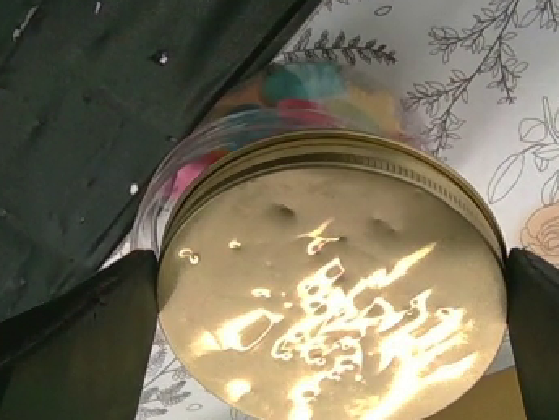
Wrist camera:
- claw tip to the gold tin at <331, 289> distance: 10 mm
